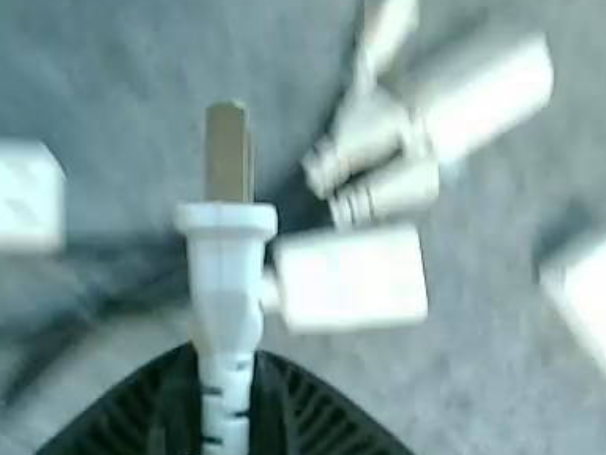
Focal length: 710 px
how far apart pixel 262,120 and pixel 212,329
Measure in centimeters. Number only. 15.3
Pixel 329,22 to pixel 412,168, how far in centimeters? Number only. 6.7
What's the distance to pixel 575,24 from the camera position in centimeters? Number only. 29.6
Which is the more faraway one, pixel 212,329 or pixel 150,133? pixel 150,133
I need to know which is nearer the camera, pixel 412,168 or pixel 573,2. pixel 412,168
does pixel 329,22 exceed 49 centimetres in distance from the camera No.
